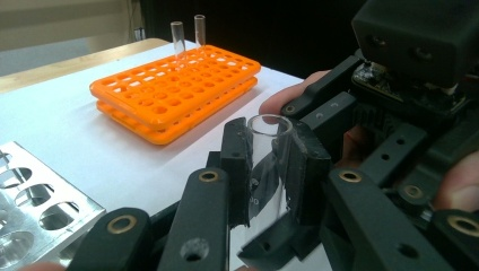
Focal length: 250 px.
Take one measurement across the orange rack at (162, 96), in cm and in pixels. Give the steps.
Actual size ≈ 23.4 cm
Opposite edges: (112, 118), (259, 70)
Size in pixels = √((259 - 112)² + (118 - 70)²) = 155 px
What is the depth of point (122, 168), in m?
0.265
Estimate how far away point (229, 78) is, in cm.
36.4
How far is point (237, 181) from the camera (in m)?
0.080
